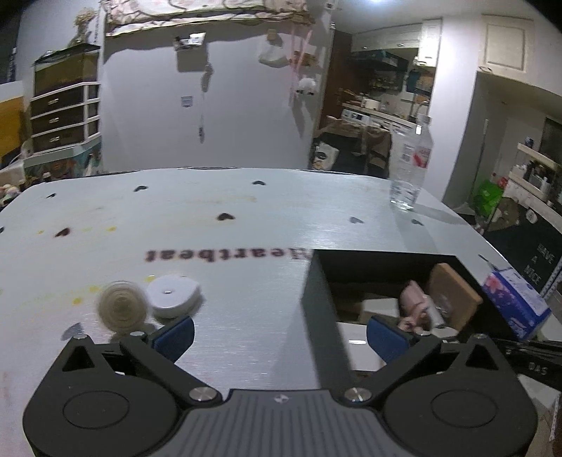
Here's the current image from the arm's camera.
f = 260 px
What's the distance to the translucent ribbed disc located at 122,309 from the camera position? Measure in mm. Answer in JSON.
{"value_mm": 206}
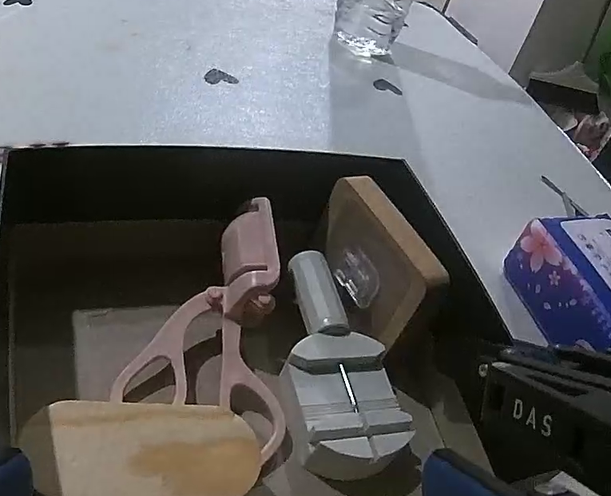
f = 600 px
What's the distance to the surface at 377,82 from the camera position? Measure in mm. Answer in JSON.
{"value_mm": 523}
